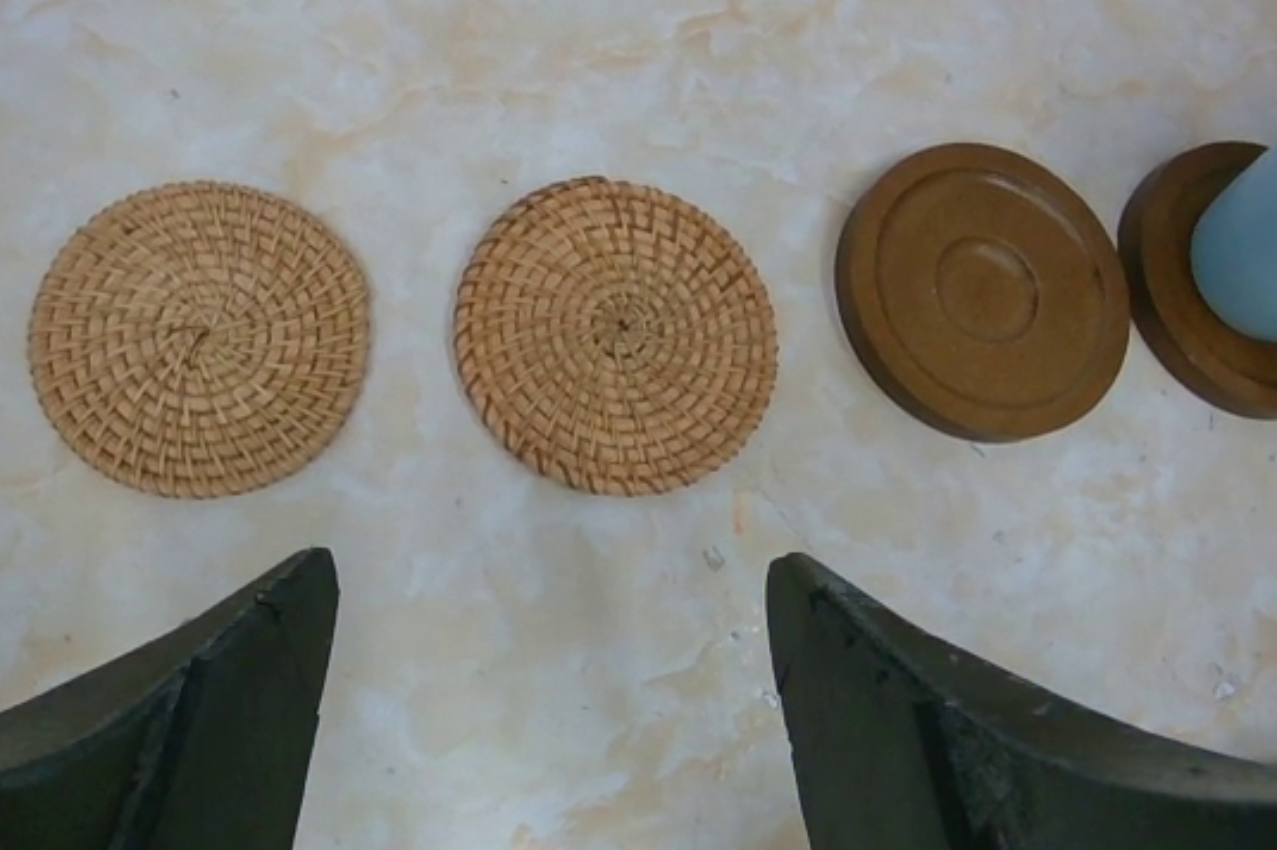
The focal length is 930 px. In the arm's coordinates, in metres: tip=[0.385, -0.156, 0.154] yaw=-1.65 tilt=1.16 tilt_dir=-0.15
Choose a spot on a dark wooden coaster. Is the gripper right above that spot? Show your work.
Dark wooden coaster: pixel (1244, 375)
Going straight down, the gripper lands at: (483, 646)
Offset right in the image: about 0.277 m
Offset up in the image: about 0.101 m
Image right, in the arm's axes = (cos(yaw), sin(yaw)) = (cos(-1.65), sin(-1.65)) = (-0.079, -0.997)
Image up, in the arm's axes = (-sin(yaw), cos(yaw)) = (0.997, -0.079)
Move = offset right * image right + offset up * image up = 0.277 * (-0.079, -0.997) + 0.101 * (0.997, -0.079) = (0.079, -0.284) m
Target = tip + move = (0.385, -0.156) + (0.079, -0.284) = (0.464, -0.440) m
Length of the move = sqrt(0.079^2 + (-0.284)^2) = 0.295 m
Lined up (within 0.02 m)? 0.295 >= 0.02, so no
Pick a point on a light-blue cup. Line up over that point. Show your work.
Light-blue cup: pixel (1244, 232)
Going straight down, the gripper lands at: (483, 646)
Offset right in the image: about 0.257 m
Offset up in the image: about 0.141 m
Image right, in the arm's axes = (cos(yaw), sin(yaw)) = (cos(-1.65), sin(-1.65)) = (-0.079, -0.997)
Image up, in the arm's axes = (-sin(yaw), cos(yaw)) = (0.997, -0.079)
Move = offset right * image right + offset up * image up = 0.257 * (-0.079, -0.997) + 0.141 * (0.997, -0.079) = (0.120, -0.267) m
Target = tip + move = (0.385, -0.156) + (0.120, -0.267) = (0.505, -0.423) m
Length of the move = sqrt(0.120^2 + (-0.267)^2) = 0.293 m
Lined up before moving (within 0.02 m)? 0.293 >= 0.02, so no
